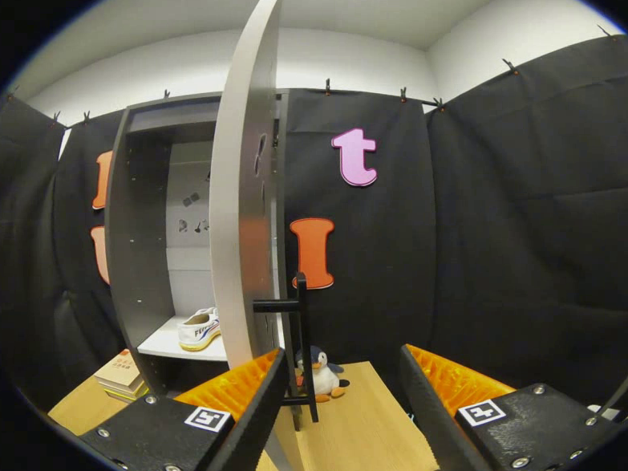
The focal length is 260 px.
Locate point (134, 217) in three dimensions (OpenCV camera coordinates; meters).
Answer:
(-0.540, -0.066, 0.653)

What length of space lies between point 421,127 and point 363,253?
2.314ft

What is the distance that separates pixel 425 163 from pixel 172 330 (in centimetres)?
122.3

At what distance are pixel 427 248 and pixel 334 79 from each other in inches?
43.19

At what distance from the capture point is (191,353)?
0.590 meters

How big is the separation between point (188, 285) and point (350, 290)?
61.8 centimetres

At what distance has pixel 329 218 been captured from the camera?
1008 mm

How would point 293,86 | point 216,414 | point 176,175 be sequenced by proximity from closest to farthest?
1. point 216,414
2. point 176,175
3. point 293,86

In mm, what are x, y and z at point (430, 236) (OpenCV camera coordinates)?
(489, 2, 1035)

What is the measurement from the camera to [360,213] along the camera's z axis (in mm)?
1014

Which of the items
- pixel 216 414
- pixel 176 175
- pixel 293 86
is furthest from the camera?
pixel 293 86

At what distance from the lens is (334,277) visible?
1.013m

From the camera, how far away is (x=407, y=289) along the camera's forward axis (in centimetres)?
103.1

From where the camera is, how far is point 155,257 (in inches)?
30.09

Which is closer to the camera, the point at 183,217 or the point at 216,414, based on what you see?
the point at 216,414

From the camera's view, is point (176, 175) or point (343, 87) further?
point (343, 87)

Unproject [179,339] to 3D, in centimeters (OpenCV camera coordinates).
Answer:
(-39.0, 32.9, 61.9)

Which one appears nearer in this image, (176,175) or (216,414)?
(216,414)

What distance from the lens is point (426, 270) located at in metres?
1.037

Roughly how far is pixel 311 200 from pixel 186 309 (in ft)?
2.184

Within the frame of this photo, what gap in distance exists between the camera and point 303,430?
0.619 meters

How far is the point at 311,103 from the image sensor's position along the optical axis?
39.30 inches

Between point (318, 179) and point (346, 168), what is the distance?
0.389ft
